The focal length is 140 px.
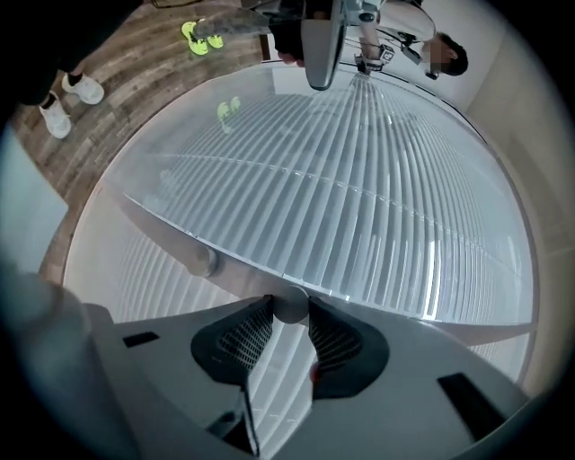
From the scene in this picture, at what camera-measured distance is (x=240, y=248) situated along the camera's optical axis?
0.500ft

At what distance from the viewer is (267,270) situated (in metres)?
0.134

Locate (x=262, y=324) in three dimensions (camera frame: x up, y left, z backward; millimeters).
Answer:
(-73, 19, -89)

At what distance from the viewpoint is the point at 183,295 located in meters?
0.131

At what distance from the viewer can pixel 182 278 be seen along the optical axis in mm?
138

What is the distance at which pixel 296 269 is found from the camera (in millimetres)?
140

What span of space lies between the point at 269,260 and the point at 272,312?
0.056 metres

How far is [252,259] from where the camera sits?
147 mm

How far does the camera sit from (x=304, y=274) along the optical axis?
13.8 centimetres

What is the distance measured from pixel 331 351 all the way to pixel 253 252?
0.392 ft

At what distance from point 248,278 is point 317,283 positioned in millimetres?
71

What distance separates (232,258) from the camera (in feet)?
0.464

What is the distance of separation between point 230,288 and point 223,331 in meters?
0.081

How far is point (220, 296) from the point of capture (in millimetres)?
128

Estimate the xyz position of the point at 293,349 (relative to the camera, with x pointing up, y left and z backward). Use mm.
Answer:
(-115, -5, -102)

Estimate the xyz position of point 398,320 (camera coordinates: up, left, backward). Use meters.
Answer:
(-0.091, -0.109, -0.097)

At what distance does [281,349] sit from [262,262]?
0.297 feet
